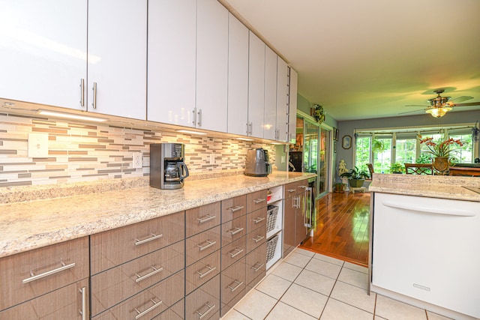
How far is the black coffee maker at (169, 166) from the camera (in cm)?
148.0
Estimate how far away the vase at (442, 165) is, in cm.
219.1
